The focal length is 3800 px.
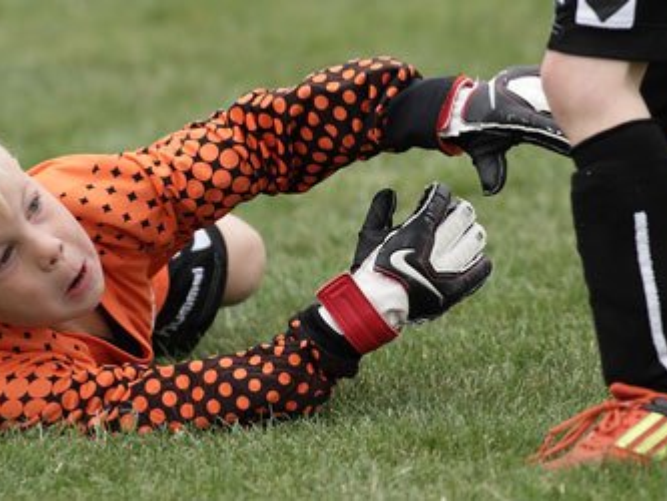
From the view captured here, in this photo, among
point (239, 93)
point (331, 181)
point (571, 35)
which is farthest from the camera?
point (239, 93)

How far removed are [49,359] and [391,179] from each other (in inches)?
204

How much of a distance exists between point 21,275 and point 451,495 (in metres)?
1.44

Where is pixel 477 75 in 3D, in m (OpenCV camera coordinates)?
(0.56, -0.69, 14.88)

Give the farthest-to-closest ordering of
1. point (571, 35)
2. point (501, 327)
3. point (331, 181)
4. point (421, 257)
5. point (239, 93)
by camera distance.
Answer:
point (239, 93), point (331, 181), point (501, 327), point (421, 257), point (571, 35)

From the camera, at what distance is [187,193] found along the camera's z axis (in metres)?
7.73

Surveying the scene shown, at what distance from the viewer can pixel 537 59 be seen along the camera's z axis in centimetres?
1540

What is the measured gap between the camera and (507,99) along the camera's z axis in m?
7.44

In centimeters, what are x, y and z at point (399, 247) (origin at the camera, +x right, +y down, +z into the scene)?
(12, -1, 708)

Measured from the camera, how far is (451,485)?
6003 millimetres

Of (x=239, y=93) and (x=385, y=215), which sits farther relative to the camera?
(x=239, y=93)

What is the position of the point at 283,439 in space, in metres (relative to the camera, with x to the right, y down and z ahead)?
(-0.09, 0.34, 6.76)

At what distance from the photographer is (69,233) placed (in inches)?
287

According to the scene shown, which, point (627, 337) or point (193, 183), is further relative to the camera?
point (193, 183)

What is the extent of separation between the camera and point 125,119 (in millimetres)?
14971

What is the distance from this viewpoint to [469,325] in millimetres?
8601

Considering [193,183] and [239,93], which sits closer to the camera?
[193,183]

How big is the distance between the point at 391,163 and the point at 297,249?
2005 millimetres

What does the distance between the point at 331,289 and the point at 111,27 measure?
455 inches

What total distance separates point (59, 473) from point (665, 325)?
3.84ft

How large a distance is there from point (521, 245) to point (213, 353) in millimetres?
1758

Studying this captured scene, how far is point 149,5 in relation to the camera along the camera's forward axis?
1891cm

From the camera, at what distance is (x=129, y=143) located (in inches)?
545
